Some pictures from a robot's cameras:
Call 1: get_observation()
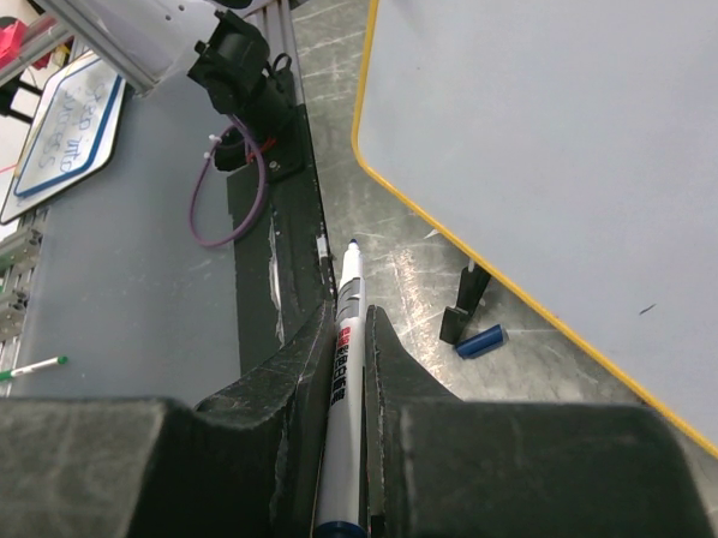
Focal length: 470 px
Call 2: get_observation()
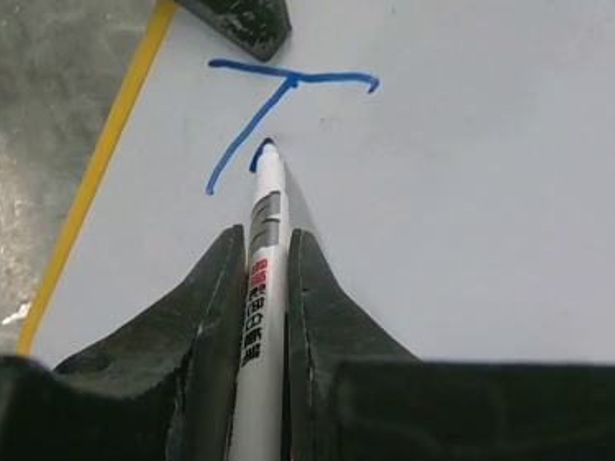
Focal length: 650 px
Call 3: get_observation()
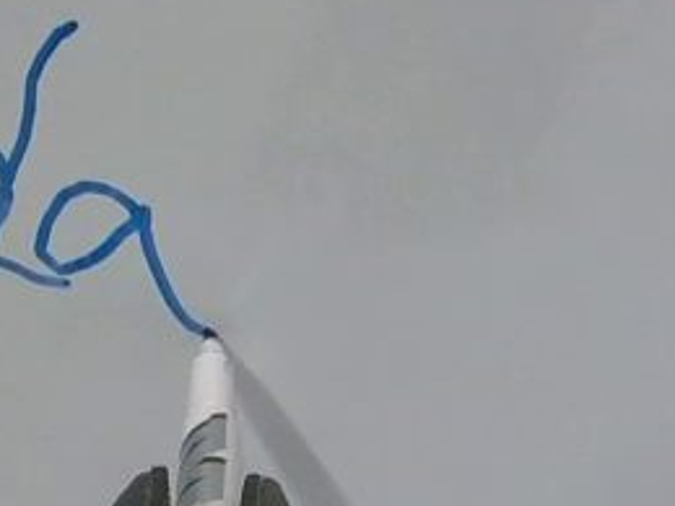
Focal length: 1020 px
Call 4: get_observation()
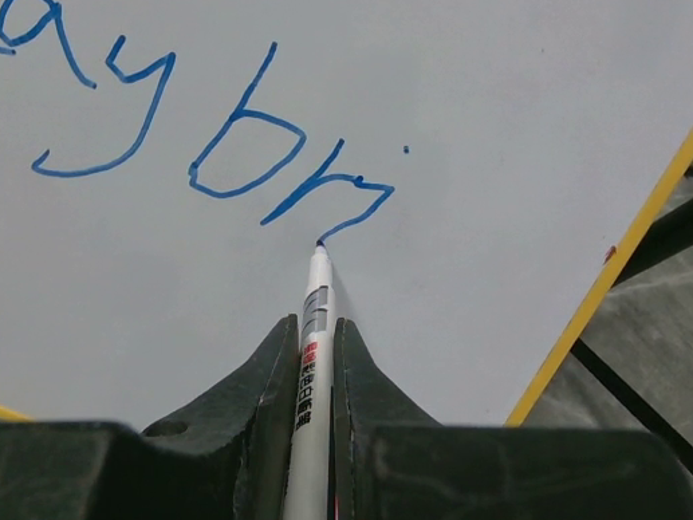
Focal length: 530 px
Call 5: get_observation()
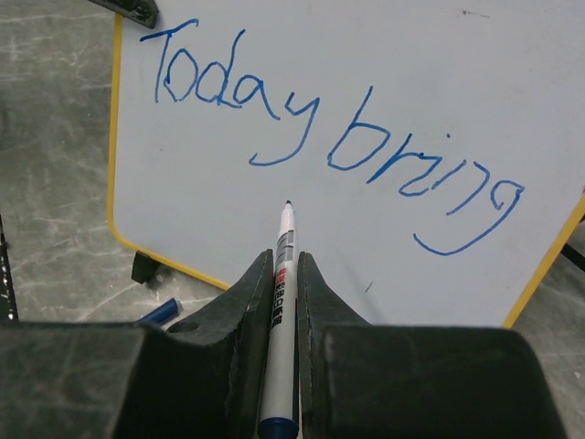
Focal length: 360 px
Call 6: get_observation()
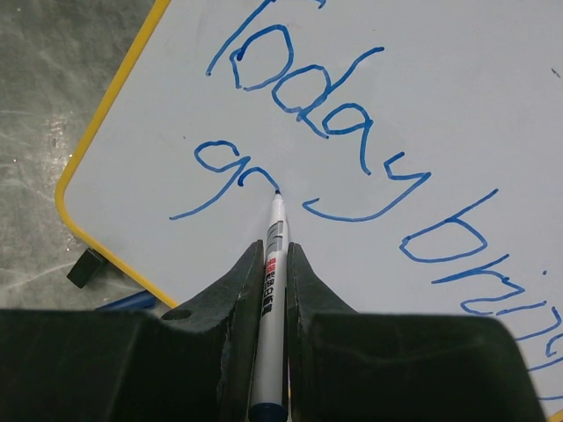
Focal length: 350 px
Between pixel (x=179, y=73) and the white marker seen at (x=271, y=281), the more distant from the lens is pixel (x=179, y=73).
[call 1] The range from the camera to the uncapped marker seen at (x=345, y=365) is 125 millimetres.
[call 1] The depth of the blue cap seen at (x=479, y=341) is 386 millimetres.
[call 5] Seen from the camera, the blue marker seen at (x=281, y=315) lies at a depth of 113 millimetres.
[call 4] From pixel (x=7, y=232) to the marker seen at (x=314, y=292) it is 137 millimetres.
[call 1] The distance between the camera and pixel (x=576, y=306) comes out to 297 millimetres.
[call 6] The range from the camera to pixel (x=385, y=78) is 173 millimetres.
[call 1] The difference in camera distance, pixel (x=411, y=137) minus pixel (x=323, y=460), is 235 millimetres.
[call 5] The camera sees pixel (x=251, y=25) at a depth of 244 millimetres.
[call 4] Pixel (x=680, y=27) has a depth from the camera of 174 millimetres.
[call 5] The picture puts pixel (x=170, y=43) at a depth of 265 millimetres.
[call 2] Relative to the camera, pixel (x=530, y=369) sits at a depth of 35 millimetres.
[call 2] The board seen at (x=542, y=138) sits 180 millimetres from the camera.
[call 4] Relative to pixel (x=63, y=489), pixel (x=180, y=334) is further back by 189 millimetres.
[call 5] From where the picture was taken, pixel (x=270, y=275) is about 126 millimetres away.
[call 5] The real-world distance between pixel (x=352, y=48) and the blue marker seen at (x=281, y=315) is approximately 188 millimetres.
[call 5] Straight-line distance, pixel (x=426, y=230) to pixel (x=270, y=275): 165 millimetres.
